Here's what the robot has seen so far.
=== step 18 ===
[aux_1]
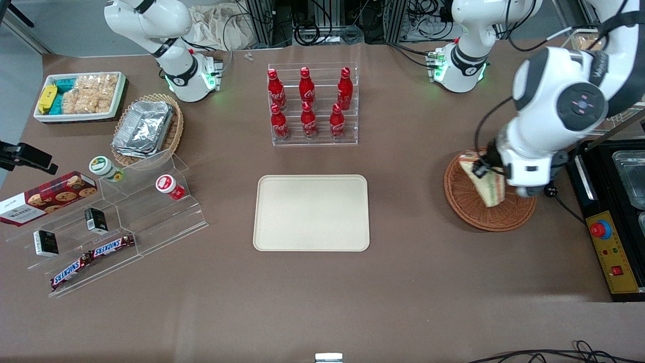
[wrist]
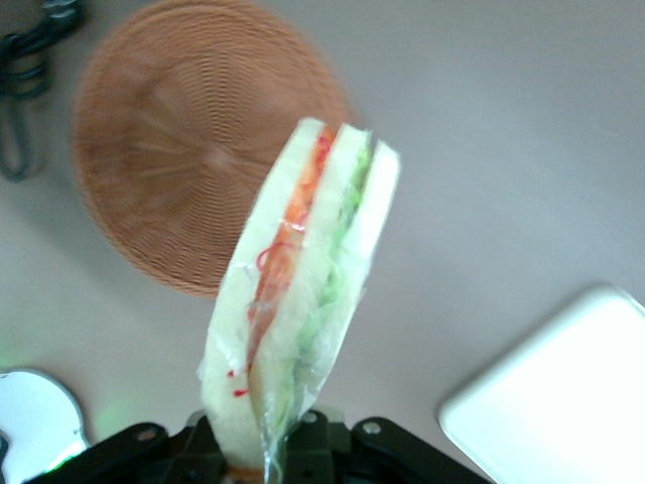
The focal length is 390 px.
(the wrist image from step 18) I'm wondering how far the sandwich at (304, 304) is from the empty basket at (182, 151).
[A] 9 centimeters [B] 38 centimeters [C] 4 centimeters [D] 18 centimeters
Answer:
B
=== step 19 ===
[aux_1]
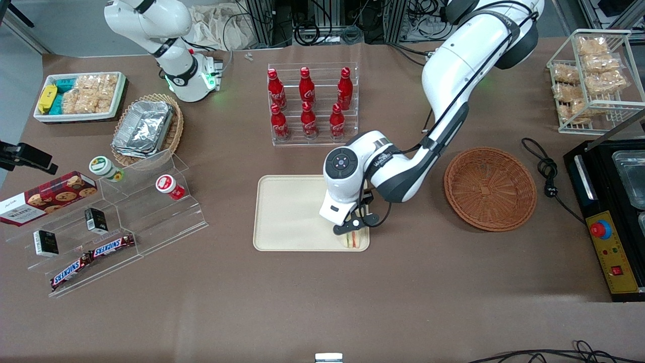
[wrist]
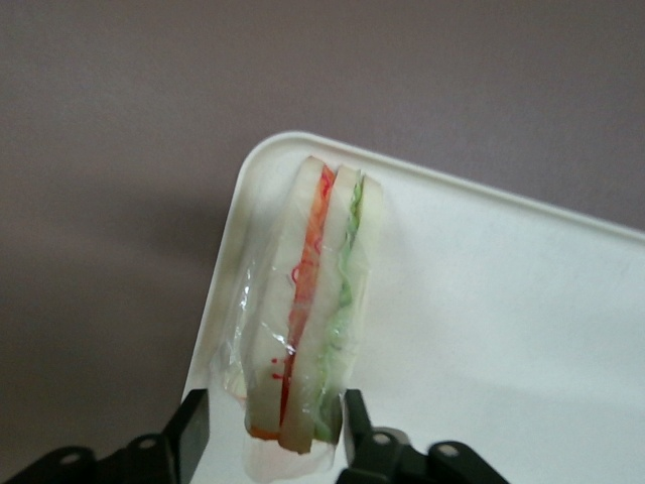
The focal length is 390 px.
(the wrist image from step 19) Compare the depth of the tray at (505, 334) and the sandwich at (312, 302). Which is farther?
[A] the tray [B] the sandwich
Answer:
A
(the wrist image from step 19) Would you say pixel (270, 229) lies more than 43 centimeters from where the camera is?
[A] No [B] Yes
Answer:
A
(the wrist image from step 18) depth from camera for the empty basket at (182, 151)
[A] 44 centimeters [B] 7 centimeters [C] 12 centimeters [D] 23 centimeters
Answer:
A
